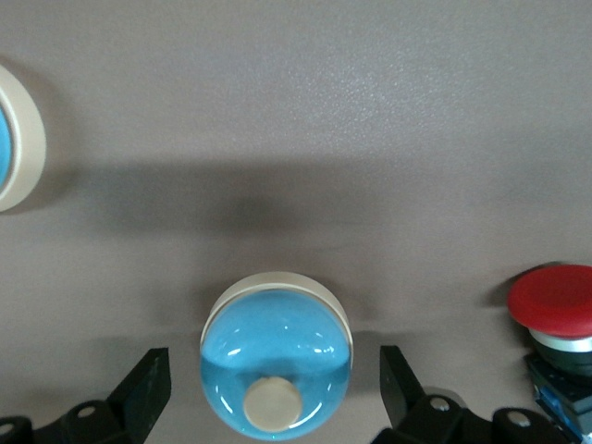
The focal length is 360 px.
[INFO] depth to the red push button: 130 mm
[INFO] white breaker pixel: not found
